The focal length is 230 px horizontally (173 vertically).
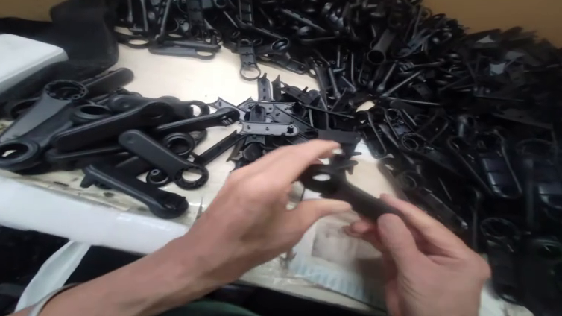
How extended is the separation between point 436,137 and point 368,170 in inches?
4.09

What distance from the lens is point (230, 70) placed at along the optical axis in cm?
34.4

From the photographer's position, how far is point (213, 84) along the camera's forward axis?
12.70 inches

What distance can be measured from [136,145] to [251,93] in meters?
0.185

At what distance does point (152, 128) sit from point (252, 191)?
0.153 meters

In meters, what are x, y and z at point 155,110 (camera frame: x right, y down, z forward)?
(-0.123, -0.062, 0.221)

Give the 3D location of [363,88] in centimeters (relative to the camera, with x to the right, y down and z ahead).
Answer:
(13.8, -15.4, 36.6)

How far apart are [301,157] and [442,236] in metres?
0.137

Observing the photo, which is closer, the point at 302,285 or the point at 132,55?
the point at 302,285

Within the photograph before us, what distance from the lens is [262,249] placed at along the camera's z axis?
5.96 inches

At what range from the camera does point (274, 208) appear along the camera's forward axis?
0.153m

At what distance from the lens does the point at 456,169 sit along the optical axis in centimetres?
27.6

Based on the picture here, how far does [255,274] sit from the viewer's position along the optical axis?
0.231m

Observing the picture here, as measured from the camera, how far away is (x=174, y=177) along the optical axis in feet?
0.757

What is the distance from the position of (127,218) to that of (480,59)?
2.017 ft

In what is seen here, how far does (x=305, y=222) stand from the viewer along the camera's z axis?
0.553 feet

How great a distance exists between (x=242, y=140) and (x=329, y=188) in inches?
5.11

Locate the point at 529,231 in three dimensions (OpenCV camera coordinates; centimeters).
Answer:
(25.0, 9.6, 25.3)

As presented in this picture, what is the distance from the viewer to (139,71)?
0.301 meters
